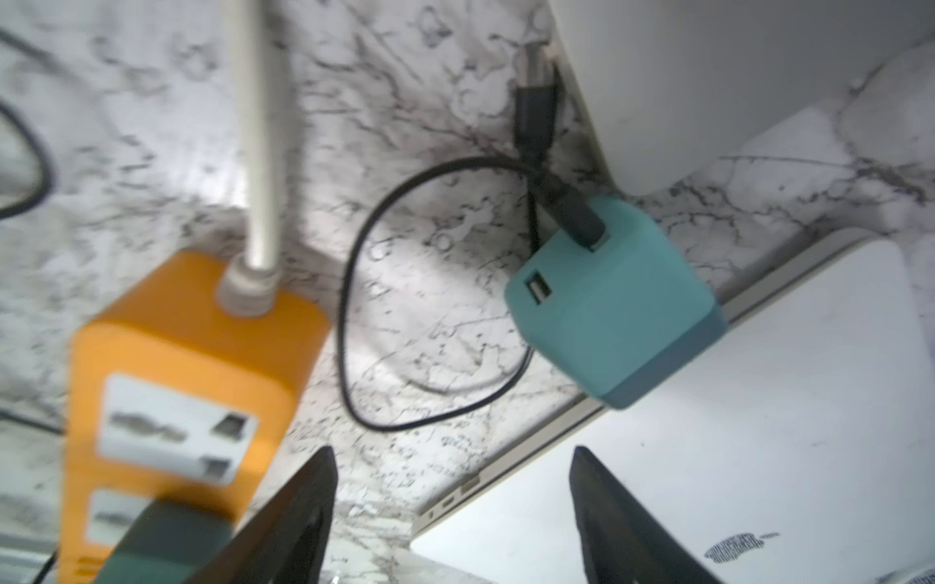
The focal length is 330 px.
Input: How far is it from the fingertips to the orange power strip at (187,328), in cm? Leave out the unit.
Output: 7.8
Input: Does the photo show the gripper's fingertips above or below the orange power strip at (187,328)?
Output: below
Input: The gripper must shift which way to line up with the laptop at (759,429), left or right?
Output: right
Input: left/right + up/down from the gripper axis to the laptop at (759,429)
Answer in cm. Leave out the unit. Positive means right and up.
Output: [12.5, -2.3]
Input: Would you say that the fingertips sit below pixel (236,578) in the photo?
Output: no
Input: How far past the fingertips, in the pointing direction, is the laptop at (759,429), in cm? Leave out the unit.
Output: 3.4
